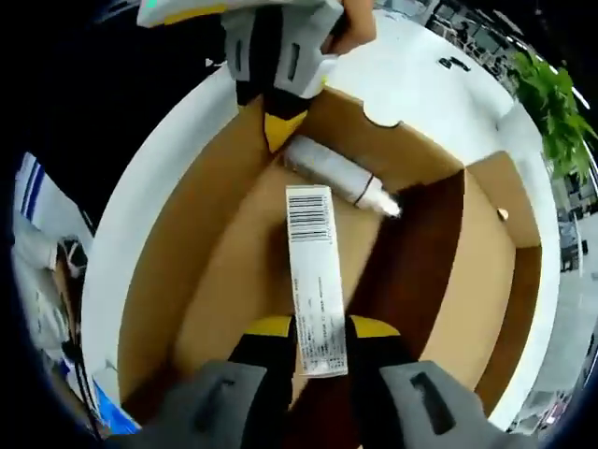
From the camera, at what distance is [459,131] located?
26.0 cm

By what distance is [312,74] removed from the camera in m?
0.085

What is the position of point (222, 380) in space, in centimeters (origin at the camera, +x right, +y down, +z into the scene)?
(-3.0, 5.1, 4.6)

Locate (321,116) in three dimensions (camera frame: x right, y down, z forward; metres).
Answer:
(0.007, -0.089, 0.138)

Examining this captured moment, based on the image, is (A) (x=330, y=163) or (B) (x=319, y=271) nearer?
(B) (x=319, y=271)

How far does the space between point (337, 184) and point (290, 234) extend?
7.7 centimetres

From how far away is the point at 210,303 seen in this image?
0.152m

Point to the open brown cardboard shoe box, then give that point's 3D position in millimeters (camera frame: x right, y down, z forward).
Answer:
[201,253], at (-92, 20, 142)

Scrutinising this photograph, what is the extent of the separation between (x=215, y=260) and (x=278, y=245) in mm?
61

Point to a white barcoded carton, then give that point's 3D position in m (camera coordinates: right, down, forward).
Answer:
[314,277], at (0.001, 0.027, 0.109)

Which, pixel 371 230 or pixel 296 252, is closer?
pixel 296 252

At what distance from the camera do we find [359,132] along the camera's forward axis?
0.447ft

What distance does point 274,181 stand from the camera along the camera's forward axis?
7.32 inches

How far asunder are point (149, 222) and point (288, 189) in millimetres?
173

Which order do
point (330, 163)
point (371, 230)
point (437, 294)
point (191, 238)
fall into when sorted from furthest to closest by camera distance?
1. point (371, 230)
2. point (330, 163)
3. point (191, 238)
4. point (437, 294)

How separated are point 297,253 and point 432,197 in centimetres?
11.4

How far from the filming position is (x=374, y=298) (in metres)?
0.153

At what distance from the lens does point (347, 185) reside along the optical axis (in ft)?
0.542

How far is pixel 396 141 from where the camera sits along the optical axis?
126 millimetres
